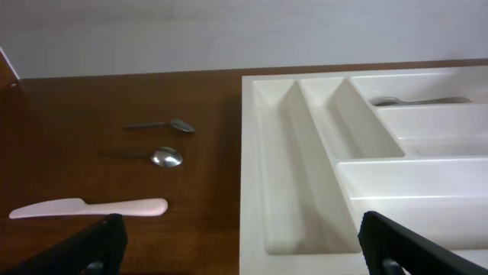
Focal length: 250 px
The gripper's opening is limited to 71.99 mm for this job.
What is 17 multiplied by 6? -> It is 102.
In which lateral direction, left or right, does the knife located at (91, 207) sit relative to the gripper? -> left
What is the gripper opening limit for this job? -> 71.99 mm
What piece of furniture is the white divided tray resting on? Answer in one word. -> Table
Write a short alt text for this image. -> Loose cutlery lies on a dark wooden table beside a white divided tray.
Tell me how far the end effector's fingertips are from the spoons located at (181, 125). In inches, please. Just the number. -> 12.5
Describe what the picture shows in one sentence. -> A gripper's dark fingers reach in over a brown wooden surface with a pale-handled knife and other utensils on it, next to a white organizer with compartments, one of which holds a utensil.
